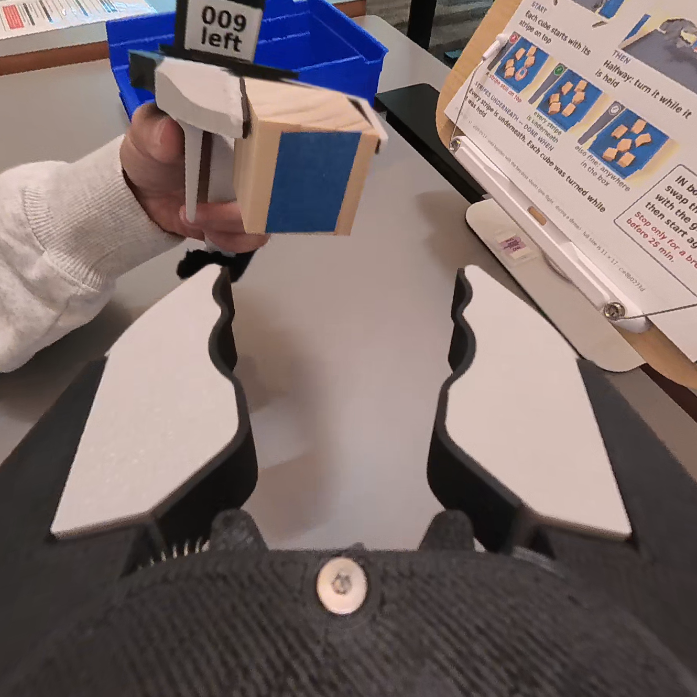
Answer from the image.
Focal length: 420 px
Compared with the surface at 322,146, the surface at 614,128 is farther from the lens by 147 millimetres.
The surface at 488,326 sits 99 millimetres from the camera.
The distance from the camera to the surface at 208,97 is 121 millimetres.
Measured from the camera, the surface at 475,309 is 104 millimetres away.
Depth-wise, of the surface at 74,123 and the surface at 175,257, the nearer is the surface at 175,257.
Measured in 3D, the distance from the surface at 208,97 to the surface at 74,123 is 554 millimetres.
